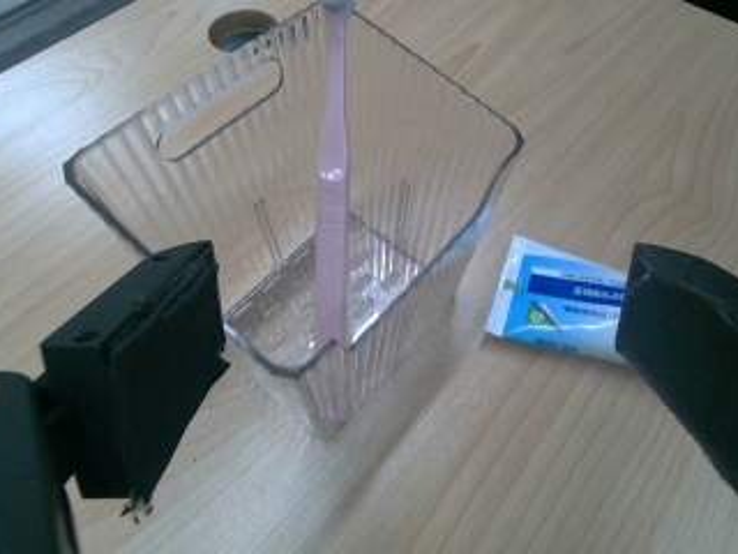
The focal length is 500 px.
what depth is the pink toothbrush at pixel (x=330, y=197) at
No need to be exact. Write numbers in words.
one hundred eighty-four millimetres
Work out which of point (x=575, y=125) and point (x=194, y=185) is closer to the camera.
point (x=194, y=185)
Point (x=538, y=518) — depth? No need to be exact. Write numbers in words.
two hundred one millimetres
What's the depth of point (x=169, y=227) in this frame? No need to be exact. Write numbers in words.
one hundred eighty-five millimetres
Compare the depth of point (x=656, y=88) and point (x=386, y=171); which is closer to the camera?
point (x=386, y=171)
